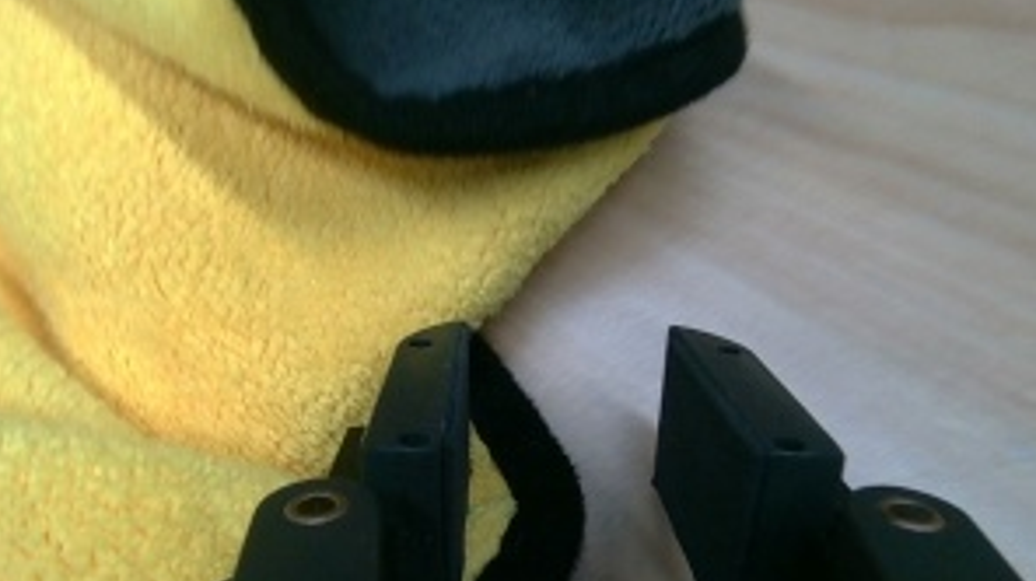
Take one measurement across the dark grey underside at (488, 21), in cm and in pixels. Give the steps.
Actual size ≈ 6.1 cm
Endpoints: (316, 21), (705, 21)
Size in pixels = 705 − 316 = 389 px
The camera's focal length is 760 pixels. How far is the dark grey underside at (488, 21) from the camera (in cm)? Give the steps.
Depth = focal length × actual size ÷ size in pixels = 760 × 6.1 ÷ 389 = 11.9 cm
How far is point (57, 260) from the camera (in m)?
0.12
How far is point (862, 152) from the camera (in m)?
0.13
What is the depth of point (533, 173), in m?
0.12
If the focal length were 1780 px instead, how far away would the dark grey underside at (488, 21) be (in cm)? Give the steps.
Depth = focal length × actual size ÷ size in pixels = 1780 × 6.1 ÷ 389 = 27.9 cm
